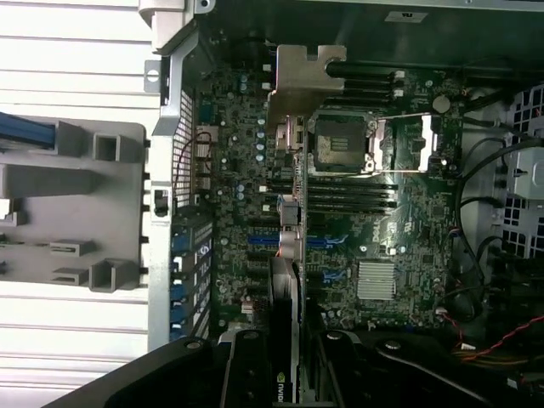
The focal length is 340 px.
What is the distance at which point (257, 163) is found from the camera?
0.390m

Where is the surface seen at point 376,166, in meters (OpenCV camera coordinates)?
(0.120, -0.047, 0.380)

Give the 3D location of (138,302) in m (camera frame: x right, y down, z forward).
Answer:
(-0.170, 0.120, 0.424)

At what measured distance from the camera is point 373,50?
1.131 feet

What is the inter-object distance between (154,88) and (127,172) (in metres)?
0.185

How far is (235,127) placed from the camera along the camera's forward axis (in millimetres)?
388

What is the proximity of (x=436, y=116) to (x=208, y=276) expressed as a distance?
322 mm

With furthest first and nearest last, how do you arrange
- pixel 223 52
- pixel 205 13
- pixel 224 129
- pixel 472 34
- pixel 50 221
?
1. pixel 50 221
2. pixel 224 129
3. pixel 223 52
4. pixel 472 34
5. pixel 205 13

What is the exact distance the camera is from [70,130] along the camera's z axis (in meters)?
0.387

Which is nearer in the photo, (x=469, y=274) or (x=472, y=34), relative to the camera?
(x=472, y=34)

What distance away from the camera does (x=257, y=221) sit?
0.395m

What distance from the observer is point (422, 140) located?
38.6cm

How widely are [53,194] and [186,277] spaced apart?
0.569ft

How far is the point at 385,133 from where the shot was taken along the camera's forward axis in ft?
1.248

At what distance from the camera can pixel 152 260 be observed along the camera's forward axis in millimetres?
248

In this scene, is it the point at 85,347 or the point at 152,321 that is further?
the point at 85,347

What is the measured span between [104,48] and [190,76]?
17.6 cm

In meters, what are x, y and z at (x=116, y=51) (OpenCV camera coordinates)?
(-0.189, -0.191, 0.403)

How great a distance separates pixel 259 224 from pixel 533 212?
29.7 cm

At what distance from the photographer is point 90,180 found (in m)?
0.410

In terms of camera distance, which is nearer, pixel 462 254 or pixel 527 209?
pixel 527 209

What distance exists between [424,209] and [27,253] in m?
0.489

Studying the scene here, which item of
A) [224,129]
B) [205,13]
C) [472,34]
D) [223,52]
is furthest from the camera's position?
[224,129]
